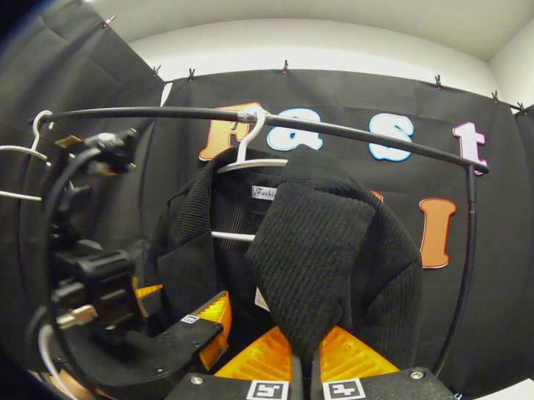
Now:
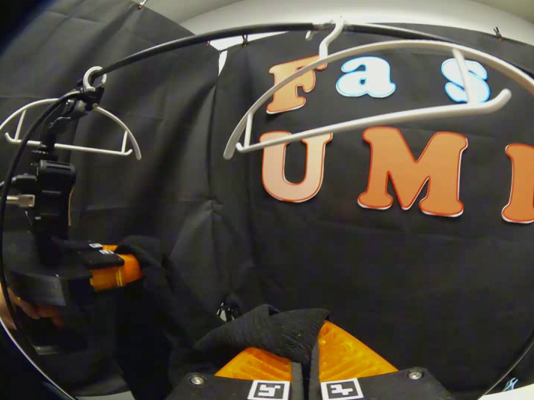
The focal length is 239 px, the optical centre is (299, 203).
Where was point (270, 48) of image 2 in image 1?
[213, 88]
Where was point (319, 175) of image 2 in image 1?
hidden
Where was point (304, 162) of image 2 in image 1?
hidden
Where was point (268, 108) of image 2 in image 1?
[200, 155]
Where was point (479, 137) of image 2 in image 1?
[394, 193]
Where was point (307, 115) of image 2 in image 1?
hidden
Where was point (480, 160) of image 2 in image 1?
[394, 214]
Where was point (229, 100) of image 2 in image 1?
[166, 138]
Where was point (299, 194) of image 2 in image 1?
hidden
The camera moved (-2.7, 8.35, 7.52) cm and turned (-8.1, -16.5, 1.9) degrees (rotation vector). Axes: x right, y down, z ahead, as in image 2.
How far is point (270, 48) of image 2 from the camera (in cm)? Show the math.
Match in image 1: (213, 88)
Lens distortion: too large to triangulate
Depth ~ 107.7 cm
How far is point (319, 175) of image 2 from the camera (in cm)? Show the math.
Match in image 1: hidden, so can't triangulate
Depth ~ 92.0 cm
